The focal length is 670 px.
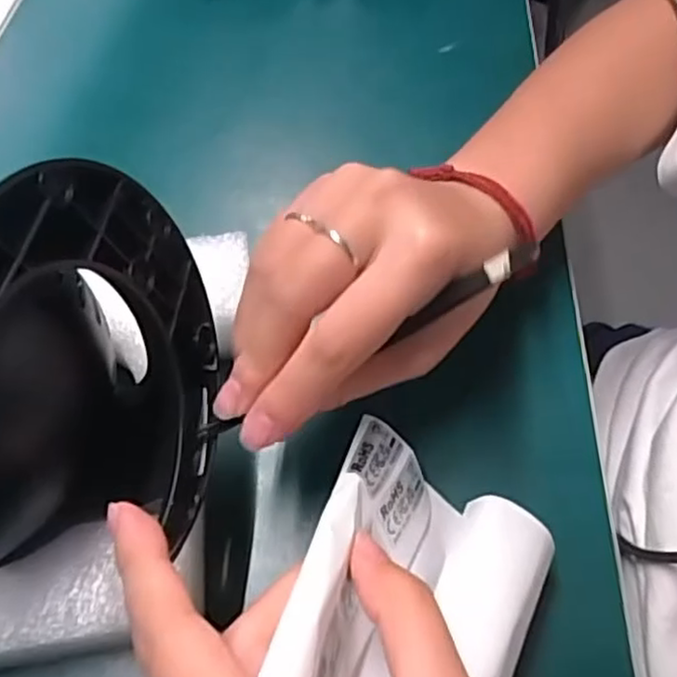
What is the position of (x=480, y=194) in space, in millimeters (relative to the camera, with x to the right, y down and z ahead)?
(57, -59, 259)

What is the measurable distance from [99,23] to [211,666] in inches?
17.90

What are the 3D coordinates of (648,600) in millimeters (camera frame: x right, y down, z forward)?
(148, 119, 338)

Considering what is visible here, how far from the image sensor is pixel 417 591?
204 mm

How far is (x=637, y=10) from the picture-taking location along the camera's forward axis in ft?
1.065

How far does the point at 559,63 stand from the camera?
313mm

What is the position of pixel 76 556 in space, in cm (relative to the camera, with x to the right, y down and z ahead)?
(-8.5, 6.8, 24.0)

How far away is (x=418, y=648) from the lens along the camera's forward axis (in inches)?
7.59

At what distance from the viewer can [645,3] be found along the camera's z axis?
0.325 meters

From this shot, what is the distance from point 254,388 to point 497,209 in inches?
4.58

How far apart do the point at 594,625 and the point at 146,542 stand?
17.2cm

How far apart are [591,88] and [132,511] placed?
259 millimetres

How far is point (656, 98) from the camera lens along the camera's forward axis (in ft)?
1.006

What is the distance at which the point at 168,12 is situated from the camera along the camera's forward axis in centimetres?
44.6

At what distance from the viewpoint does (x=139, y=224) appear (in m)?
0.219

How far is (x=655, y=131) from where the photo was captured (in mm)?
316

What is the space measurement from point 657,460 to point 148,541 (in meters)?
0.258
